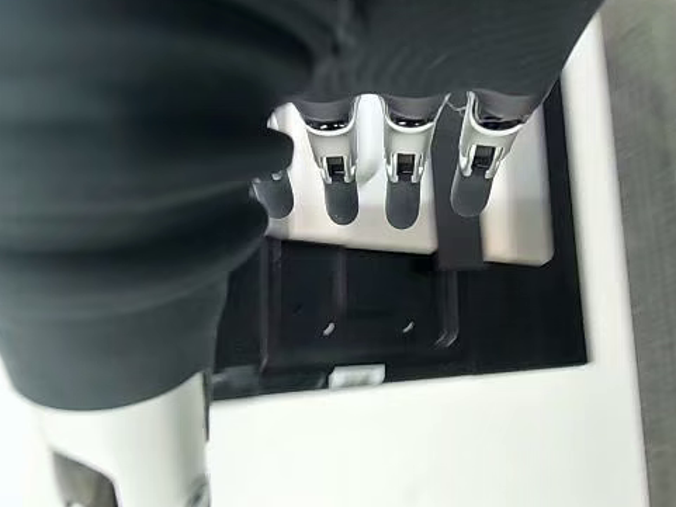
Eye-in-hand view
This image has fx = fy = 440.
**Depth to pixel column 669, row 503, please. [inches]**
23.7 in.

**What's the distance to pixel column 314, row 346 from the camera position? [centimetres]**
37.3 cm.

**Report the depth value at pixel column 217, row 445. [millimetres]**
323 mm.

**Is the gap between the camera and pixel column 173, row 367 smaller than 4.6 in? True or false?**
True.

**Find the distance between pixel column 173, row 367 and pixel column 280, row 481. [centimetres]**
31.8 cm.

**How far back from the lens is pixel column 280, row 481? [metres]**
0.340 m.

